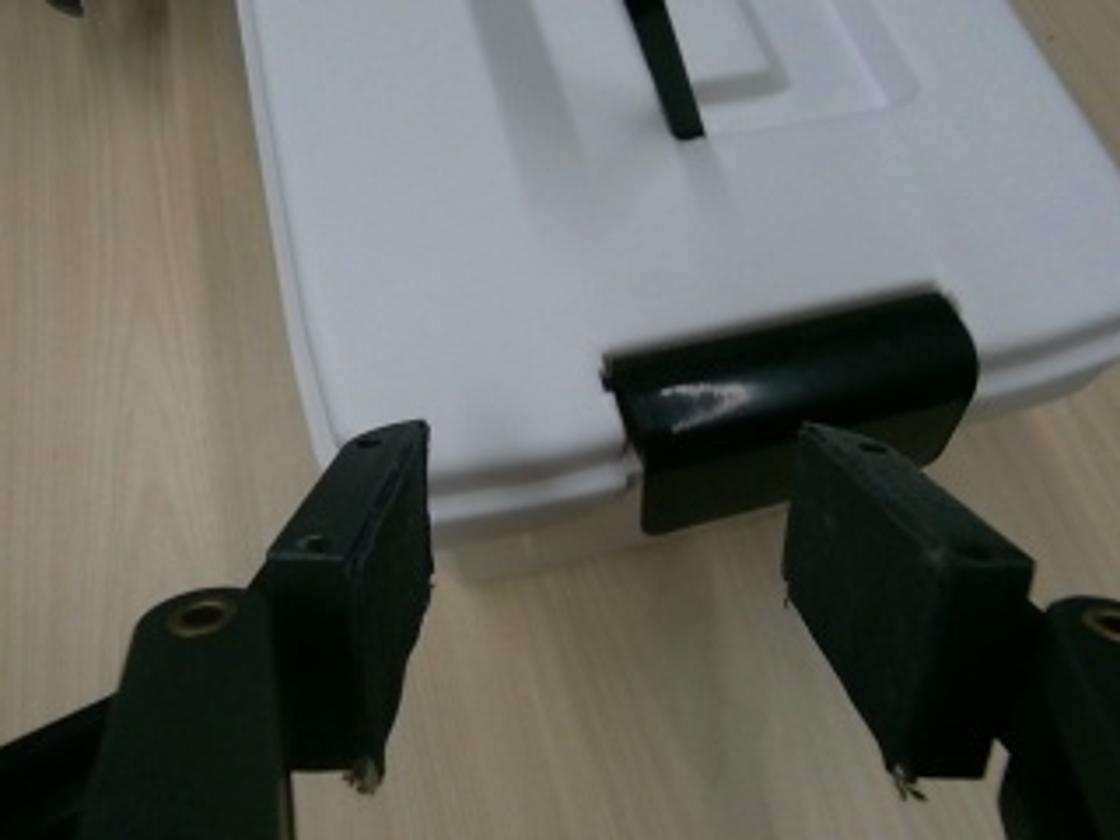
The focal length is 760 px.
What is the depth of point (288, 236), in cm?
15.7
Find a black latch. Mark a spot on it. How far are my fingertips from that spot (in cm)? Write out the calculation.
Where the fingertips would meet: at (594, 464), depth ≈ 11.2 cm
Black latch: at (866, 369), depth ≈ 14.3 cm
Forward = object depth - fingertip depth = 14.3 - 11.2 = 3.1 cm
Right of the fingertips ≈ 5.4 cm
Down from the fingertips ≈ -1.6 cm
Total distance = √(forward² + right² + down²) = √(3.1² + 5.4² + (-1.6)²) = 6.4 cm
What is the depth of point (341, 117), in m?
0.166
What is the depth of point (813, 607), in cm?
9.5
